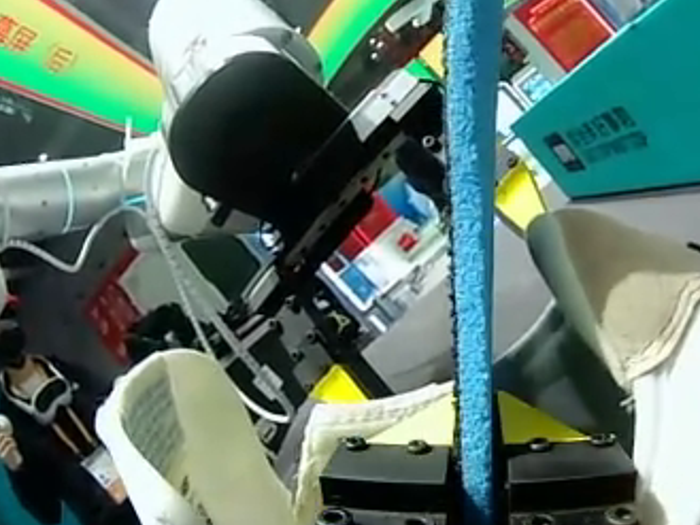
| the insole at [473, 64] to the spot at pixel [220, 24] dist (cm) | 24.6 |
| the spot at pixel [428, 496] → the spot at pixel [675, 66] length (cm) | 30.9 |
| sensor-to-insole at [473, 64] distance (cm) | 6.4 |
